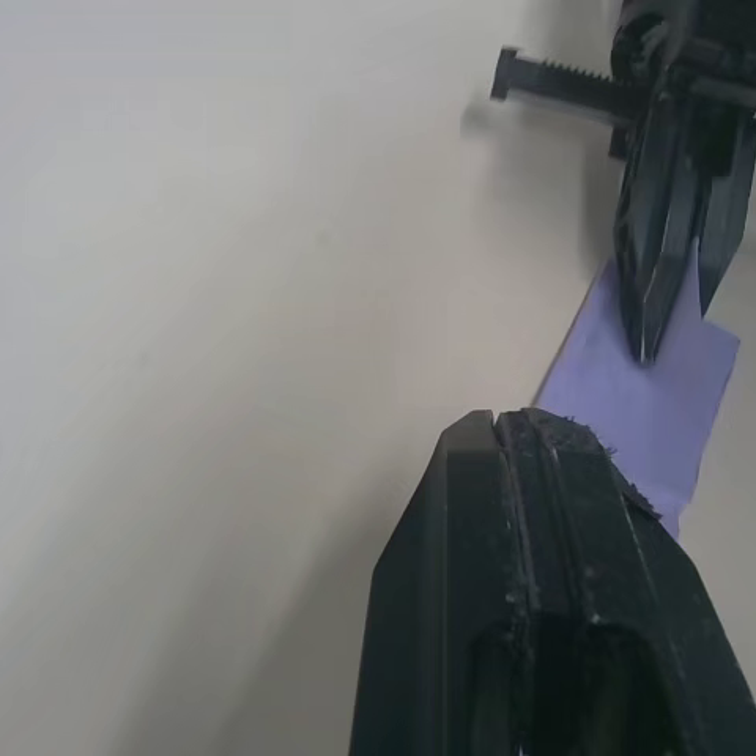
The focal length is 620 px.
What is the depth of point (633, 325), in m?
0.17
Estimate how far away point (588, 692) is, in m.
0.06
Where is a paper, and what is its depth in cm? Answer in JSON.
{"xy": [651, 413], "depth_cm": 16.6}
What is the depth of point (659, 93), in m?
0.17
